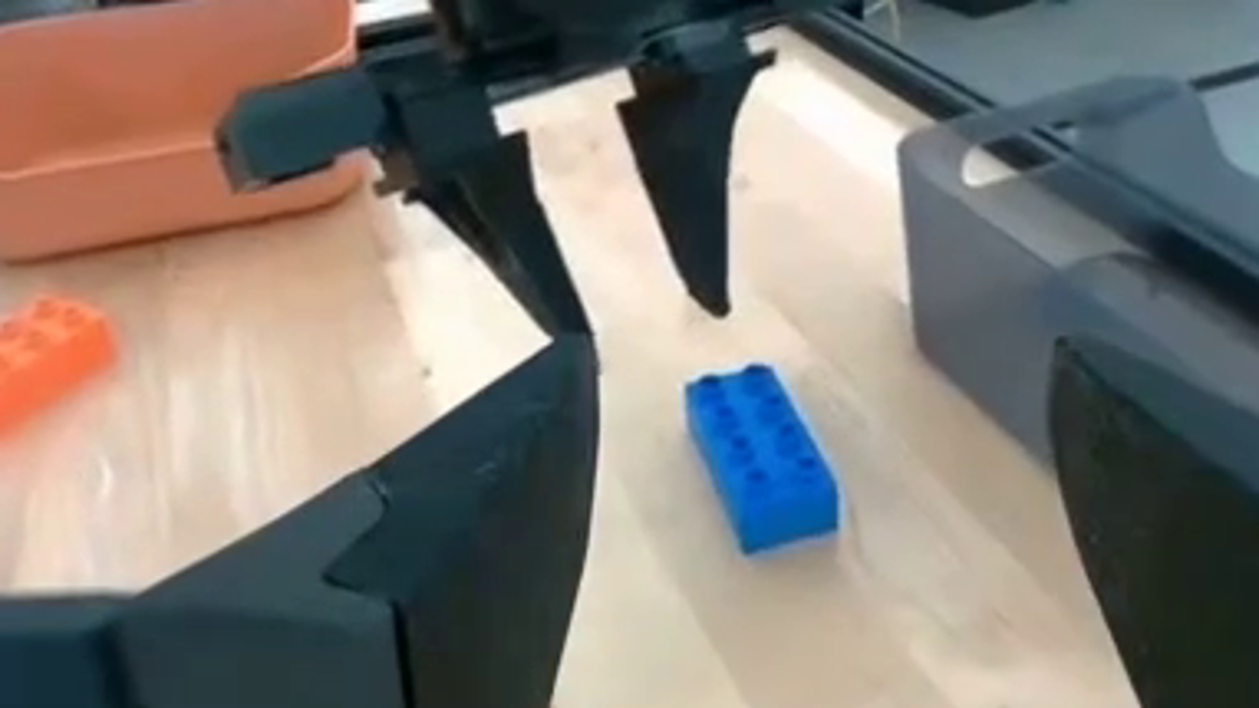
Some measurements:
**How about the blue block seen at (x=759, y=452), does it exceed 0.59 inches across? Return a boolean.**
True

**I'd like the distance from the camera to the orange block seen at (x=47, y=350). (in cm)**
Around 40.9 centimeters

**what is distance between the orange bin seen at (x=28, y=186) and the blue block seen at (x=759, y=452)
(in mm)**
Around 355 millimeters

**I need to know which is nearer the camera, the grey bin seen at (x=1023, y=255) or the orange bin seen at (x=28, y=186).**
The grey bin

